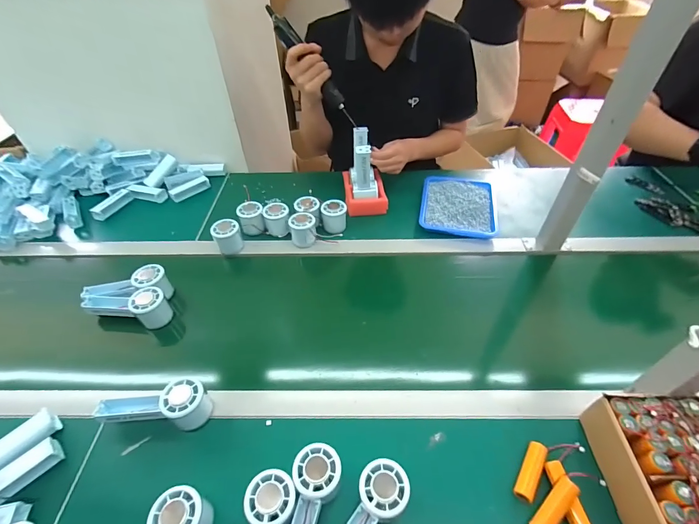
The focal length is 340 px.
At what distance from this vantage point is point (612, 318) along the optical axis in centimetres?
137.3

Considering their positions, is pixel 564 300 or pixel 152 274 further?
pixel 564 300

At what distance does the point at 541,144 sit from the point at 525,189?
107.2cm

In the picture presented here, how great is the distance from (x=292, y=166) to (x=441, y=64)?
1.030 meters

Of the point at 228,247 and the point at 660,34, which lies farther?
the point at 228,247

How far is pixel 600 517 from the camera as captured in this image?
41.5 cm

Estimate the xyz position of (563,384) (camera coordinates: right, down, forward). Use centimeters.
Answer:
(99.4, 57.0, 159.8)

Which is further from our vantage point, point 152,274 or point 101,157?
point 101,157

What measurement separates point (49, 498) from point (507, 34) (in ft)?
6.939

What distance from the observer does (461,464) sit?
18.12 inches

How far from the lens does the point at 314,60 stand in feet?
2.338

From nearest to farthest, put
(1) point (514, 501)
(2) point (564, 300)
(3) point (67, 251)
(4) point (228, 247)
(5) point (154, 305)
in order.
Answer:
(1) point (514, 501), (5) point (154, 305), (4) point (228, 247), (3) point (67, 251), (2) point (564, 300)

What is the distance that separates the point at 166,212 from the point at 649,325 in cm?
165.9

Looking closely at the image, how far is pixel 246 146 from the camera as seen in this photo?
1009mm

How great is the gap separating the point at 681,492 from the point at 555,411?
15.2 cm

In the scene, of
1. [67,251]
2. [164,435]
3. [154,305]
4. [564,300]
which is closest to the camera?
[164,435]

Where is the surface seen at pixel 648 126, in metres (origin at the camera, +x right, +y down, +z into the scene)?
(0.693, -0.315, 0.798)

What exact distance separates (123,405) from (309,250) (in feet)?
1.416

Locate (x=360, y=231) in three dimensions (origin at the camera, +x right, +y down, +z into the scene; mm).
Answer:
(27, -74, 822)

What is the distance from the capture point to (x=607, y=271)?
121.9cm

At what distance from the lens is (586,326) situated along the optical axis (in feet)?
4.843

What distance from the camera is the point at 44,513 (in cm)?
44.3

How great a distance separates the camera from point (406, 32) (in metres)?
0.707
